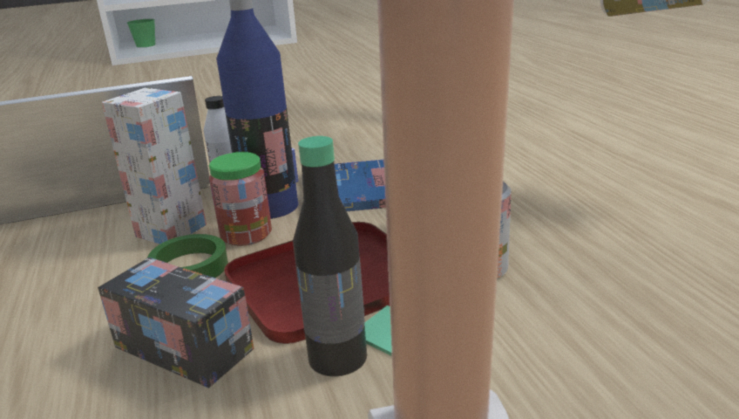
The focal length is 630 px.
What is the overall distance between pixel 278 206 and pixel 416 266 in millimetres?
706

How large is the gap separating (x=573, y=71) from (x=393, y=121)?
1.497m

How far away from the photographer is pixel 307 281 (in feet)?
1.885

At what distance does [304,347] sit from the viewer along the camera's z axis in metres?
0.658

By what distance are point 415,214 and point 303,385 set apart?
418 mm

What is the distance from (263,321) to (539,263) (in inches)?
13.55

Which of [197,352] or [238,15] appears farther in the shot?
[238,15]

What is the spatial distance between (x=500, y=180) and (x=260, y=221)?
25.78 inches

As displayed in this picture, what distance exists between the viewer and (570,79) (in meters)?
1.523

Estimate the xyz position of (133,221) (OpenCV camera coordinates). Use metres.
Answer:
(-0.334, 0.017, 0.896)

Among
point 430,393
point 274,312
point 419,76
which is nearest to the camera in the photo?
point 419,76

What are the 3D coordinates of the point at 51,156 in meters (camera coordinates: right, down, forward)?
(-0.464, -0.077, 0.922)

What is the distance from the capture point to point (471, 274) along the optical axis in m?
0.243

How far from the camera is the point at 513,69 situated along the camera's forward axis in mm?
1647

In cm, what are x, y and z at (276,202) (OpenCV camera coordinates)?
(-13.7, -1.0, 92.9)

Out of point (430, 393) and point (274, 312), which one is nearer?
point (430, 393)

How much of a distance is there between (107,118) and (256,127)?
0.634 ft

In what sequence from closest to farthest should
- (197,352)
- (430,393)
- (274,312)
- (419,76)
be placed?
1. (419,76)
2. (430,393)
3. (197,352)
4. (274,312)

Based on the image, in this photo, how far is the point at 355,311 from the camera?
23.40 inches

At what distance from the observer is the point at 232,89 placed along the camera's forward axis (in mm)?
856

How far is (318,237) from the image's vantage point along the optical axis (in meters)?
0.554

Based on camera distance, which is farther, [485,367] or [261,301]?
[261,301]

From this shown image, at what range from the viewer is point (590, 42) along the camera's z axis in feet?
6.169
